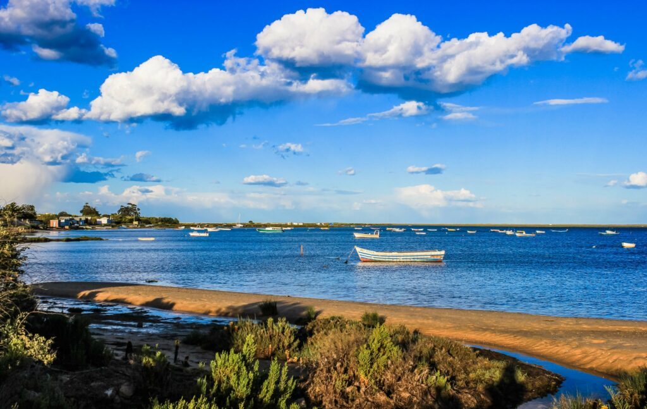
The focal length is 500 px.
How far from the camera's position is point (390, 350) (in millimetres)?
9812

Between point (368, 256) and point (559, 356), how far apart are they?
45.2 m

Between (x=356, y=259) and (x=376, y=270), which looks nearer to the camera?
(x=376, y=270)

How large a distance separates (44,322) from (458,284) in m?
31.6

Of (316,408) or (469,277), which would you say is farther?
(469,277)

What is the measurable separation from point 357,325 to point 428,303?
1594 cm

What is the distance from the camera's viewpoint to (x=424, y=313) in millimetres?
22812

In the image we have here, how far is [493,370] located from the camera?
11.1 m

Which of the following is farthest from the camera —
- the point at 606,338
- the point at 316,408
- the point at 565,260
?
the point at 565,260

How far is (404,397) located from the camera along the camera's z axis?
912 centimetres

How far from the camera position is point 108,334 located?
51.3 ft

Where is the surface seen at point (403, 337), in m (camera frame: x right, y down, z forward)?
(1.99, 3.30, 12.45)

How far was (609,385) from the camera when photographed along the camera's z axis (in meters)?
12.3

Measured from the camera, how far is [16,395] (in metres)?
6.30

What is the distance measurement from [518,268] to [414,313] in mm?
31998

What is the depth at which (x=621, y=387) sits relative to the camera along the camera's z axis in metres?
10.0

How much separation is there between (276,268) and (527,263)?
29.4m

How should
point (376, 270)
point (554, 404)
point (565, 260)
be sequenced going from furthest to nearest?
1. point (565, 260)
2. point (376, 270)
3. point (554, 404)

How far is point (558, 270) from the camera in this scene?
49875mm

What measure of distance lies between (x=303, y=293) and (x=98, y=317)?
1453cm

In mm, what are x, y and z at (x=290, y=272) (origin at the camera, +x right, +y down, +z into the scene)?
(-3141, 6526, 48312)

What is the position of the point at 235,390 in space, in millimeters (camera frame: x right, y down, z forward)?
(-1238, 2627, 7078)

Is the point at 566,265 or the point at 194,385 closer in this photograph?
the point at 194,385
